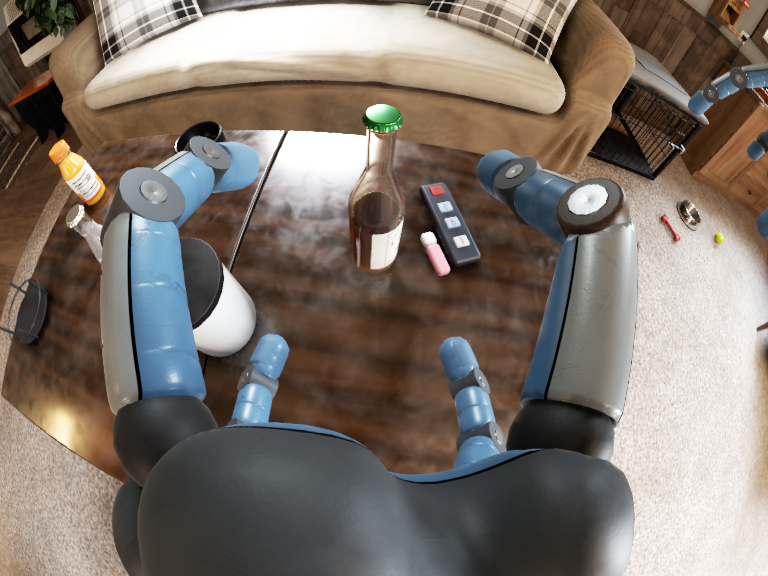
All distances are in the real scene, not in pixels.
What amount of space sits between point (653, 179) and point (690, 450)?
135.6 cm

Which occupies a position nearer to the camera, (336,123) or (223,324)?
(223,324)

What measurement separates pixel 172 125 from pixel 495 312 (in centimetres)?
126.9

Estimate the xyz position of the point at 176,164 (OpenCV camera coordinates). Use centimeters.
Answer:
(-6.6, -3.9, 8.2)

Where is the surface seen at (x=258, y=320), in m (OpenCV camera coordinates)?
(-0.160, 0.041, 0.387)

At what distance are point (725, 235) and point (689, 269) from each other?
2.537ft

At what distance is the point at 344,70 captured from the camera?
73.7cm

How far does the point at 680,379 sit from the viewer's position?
841 millimetres

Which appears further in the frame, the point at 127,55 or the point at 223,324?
the point at 127,55

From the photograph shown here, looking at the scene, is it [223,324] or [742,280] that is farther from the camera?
[742,280]

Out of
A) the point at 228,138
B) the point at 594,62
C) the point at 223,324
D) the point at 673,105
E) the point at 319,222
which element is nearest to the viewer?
the point at 223,324

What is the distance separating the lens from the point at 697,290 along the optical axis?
1006 millimetres

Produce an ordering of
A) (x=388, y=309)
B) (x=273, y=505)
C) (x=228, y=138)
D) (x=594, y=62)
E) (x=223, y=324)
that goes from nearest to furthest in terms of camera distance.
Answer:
1. (x=273, y=505)
2. (x=223, y=324)
3. (x=388, y=309)
4. (x=228, y=138)
5. (x=594, y=62)

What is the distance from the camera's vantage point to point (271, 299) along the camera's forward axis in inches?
15.72

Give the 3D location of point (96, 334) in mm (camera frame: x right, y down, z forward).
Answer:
(-447, 72, 355)

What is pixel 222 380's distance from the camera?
354 millimetres

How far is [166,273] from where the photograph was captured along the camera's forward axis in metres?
0.060

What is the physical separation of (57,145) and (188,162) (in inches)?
24.00

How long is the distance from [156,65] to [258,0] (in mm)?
507

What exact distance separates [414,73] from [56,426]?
1.103 m

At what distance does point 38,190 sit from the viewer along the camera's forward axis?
1019 millimetres

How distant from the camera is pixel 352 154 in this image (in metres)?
0.505

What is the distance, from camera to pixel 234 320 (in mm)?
319
